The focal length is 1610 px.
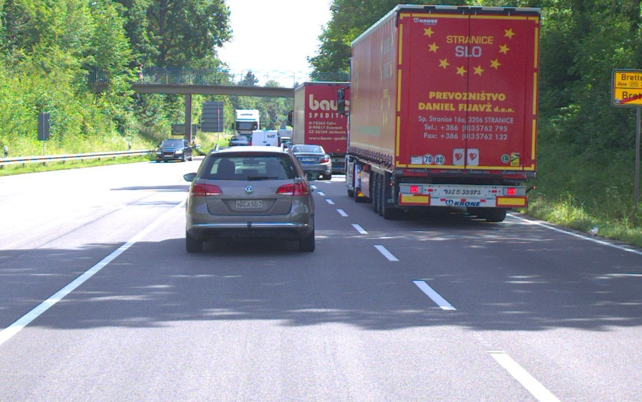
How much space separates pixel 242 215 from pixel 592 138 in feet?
103

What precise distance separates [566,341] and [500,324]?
45.3 inches

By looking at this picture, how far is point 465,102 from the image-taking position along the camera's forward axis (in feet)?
93.0

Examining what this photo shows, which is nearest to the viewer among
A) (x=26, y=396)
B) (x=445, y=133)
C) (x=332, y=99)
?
(x=26, y=396)

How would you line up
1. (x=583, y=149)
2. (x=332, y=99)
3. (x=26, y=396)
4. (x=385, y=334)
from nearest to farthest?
(x=26, y=396), (x=385, y=334), (x=583, y=149), (x=332, y=99)

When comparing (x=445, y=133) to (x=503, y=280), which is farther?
(x=445, y=133)

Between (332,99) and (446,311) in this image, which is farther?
(332,99)

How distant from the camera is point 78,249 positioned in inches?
894

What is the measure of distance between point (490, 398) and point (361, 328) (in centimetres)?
365

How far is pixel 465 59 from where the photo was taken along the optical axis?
28.3m

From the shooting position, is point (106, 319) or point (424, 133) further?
point (424, 133)

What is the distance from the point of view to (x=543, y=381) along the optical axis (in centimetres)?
1054

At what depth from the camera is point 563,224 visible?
30601 mm

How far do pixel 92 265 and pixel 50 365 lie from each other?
29.1ft

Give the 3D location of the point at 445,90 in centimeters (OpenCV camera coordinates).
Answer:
(220, -192, 2831)

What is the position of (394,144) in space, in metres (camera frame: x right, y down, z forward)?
(1.48, -1.12, 32.32)

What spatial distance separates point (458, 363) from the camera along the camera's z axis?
11400 millimetres

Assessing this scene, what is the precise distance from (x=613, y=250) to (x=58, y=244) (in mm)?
8136

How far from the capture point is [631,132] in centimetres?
4482

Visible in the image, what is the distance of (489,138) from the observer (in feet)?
93.1

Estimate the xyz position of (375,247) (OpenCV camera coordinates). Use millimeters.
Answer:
(791, 663, 23342)

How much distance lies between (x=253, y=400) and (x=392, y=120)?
23.6 metres

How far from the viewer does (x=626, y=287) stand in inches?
681
